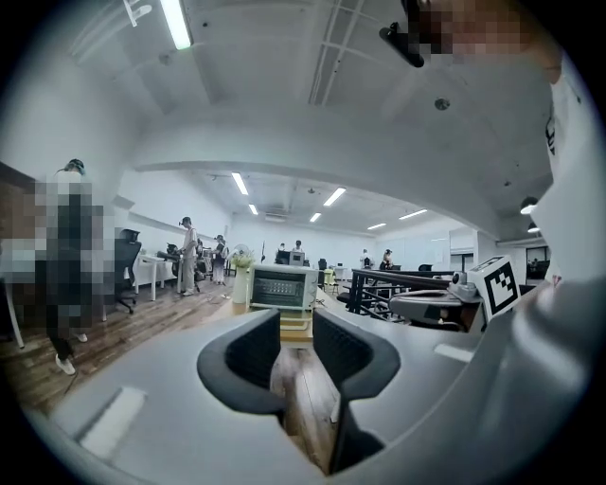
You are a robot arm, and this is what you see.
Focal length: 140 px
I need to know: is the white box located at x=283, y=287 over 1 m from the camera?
No
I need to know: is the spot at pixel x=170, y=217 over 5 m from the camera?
No
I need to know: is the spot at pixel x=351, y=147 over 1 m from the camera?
Yes
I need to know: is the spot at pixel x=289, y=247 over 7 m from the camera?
No
